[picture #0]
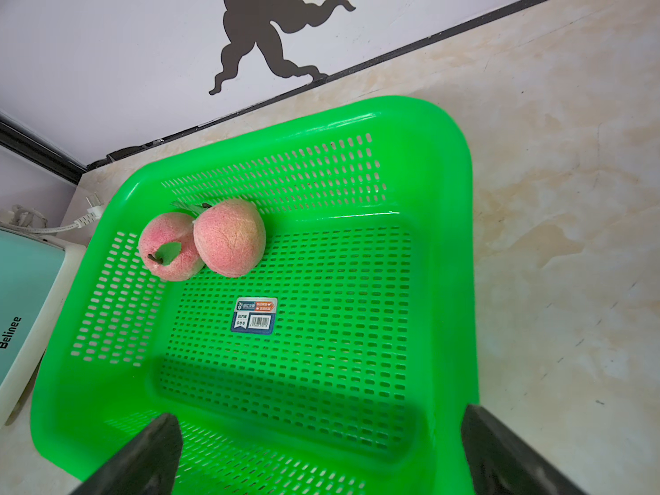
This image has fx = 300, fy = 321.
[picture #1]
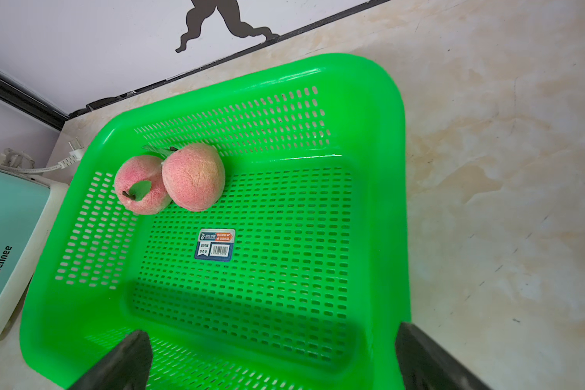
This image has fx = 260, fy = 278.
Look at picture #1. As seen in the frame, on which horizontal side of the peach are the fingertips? right
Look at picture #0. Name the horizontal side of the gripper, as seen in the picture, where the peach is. left
